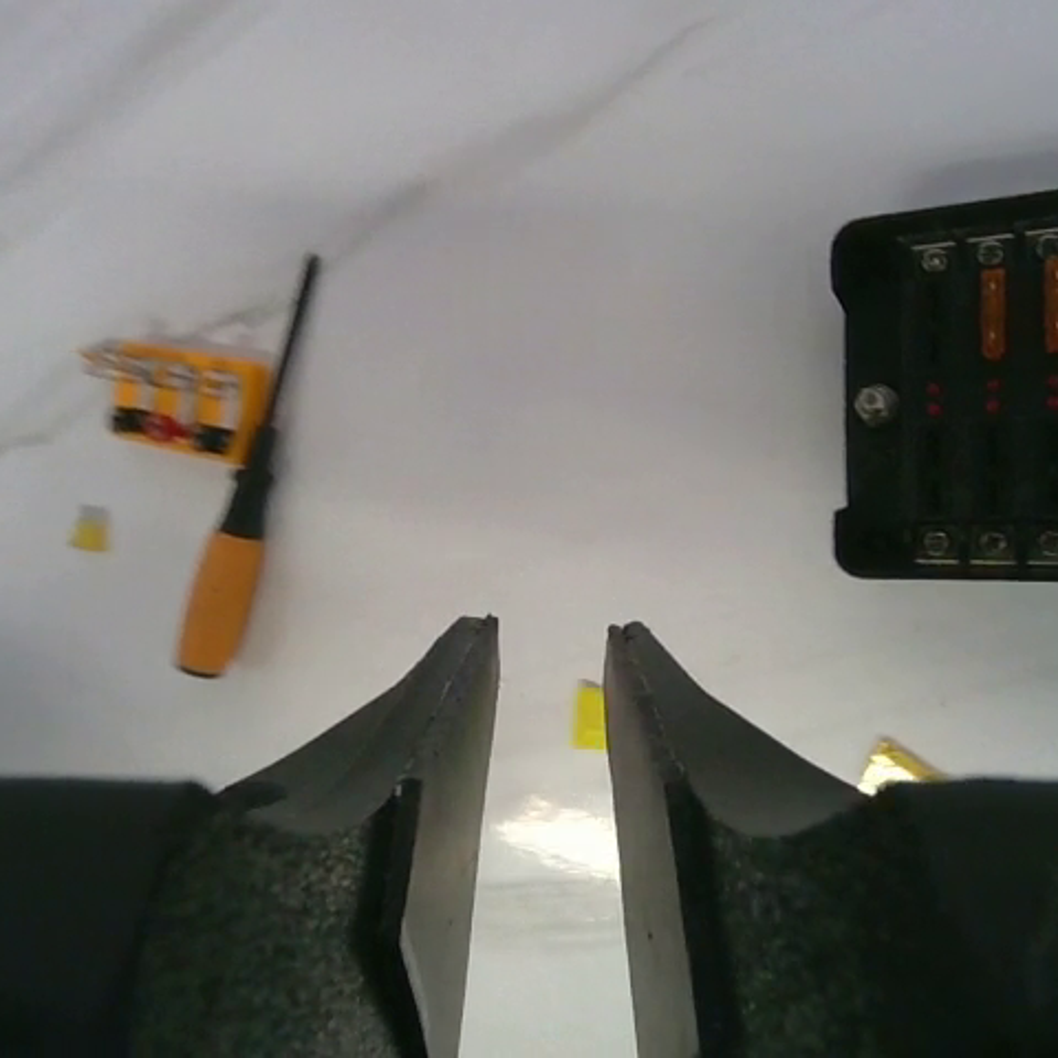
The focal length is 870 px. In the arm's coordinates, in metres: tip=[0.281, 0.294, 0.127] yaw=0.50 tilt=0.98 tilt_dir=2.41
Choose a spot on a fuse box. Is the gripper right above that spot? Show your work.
Fuse box: at (1056, 375)
Going straight down, the gripper lands at: (726, 603)
Gap right in the picture: about 0.084 m
Gap up in the picture: about 0.054 m
Picture right, in the arm's axes = (cos(yaw), sin(yaw)) = (cos(0.50), sin(0.50)) = (0.878, 0.479)
Picture up, in the arm's axes = (-sin(yaw), cos(yaw)) = (-0.479, 0.878)
Move = gap right * picture right + gap up * picture up = 0.084 * (0.878, 0.479) + 0.054 * (-0.479, 0.878) = (0.048, 0.088) m
New position = tip + move = (0.281, 0.294) + (0.048, 0.088) = (0.329, 0.382) m
Length of the move = sqrt(0.048^2 + 0.088^2) = 0.100 m
Lined up (within 0.02 m)? 0.100 >= 0.02, so no
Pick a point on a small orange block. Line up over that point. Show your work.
Small orange block: at (181, 397)
Going straight down, the gripper lands at: (726, 603)
Gap right in the picture: about -0.212 m
Gap up in the picture: about 0.075 m
Picture right, in the arm's axes = (cos(yaw), sin(yaw)) = (cos(0.50), sin(0.50)) = (0.878, 0.479)
Picture up, in the arm's axes = (-sin(yaw), cos(yaw)) = (-0.479, 0.878)
Move = gap right * picture right + gap up * picture up = -0.212 * (0.878, 0.479) + 0.075 * (-0.479, 0.878) = (-0.222, -0.036) m
New position = tip + move = (0.281, 0.294) + (-0.222, -0.036) = (0.059, 0.258) m
Length of the move = sqrt((-0.222)^2 + (-0.036)^2) = 0.225 m
Already lined up (within 0.02 m)? 0.225 >= 0.02, so no
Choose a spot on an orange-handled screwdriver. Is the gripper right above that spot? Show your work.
Orange-handled screwdriver: at (247, 519)
Going straight down, the gripper lands at: (726, 603)
Gap right in the picture: about -0.177 m
Gap up in the picture: about 0.027 m
Picture right, in the arm's axes = (cos(yaw), sin(yaw)) = (cos(0.50), sin(0.50)) = (0.878, 0.479)
Picture up, in the arm's axes = (-sin(yaw), cos(yaw)) = (-0.479, 0.878)
Move = gap right * picture right + gap up * picture up = -0.177 * (0.878, 0.479) + 0.027 * (-0.479, 0.878) = (-0.168, -0.061) m
New position = tip + move = (0.281, 0.294) + (-0.168, -0.061) = (0.113, 0.233) m
Length of the move = sqrt((-0.168)^2 + (-0.061)^2) = 0.179 m
Lined up (within 0.02 m)? 0.179 >= 0.02, so no
